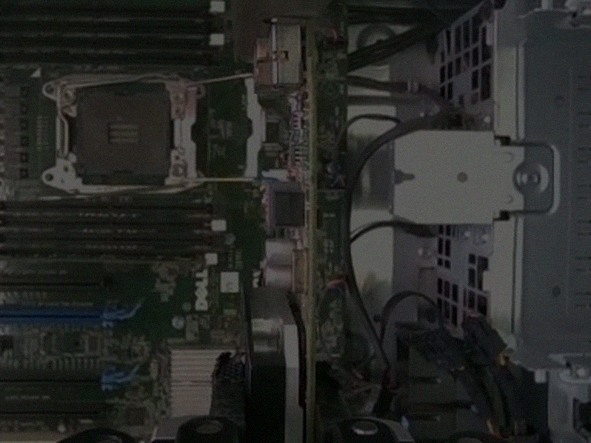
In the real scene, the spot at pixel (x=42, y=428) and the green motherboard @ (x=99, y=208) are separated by 146 mm, point to point.
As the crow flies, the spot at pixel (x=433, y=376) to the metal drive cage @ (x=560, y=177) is 125 mm.
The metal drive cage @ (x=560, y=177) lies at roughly 328 mm from the camera.
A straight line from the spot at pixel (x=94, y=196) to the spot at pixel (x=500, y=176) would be 240 mm long.
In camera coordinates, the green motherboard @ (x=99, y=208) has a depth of 377 mm.
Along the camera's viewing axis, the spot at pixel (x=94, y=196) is 376 mm out.
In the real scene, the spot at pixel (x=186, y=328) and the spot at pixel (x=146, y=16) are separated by 201 mm, point to point.
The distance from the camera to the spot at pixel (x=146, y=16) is 373 mm.
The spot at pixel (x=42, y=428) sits 380 mm from the camera.
